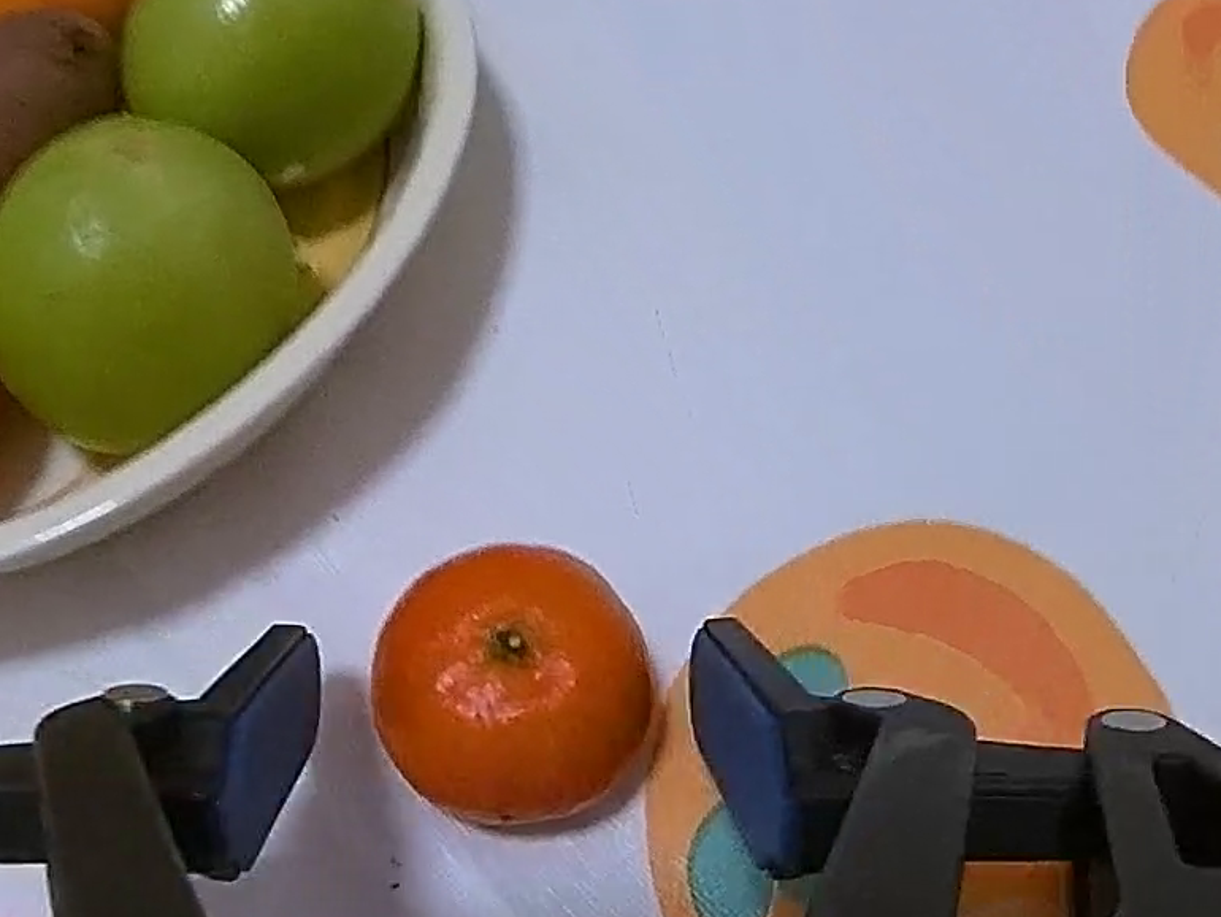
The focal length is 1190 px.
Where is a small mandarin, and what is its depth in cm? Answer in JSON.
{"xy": [512, 682], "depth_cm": 14.8}
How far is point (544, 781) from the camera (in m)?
0.148
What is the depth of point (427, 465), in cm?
20.0
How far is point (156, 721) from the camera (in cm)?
10.7
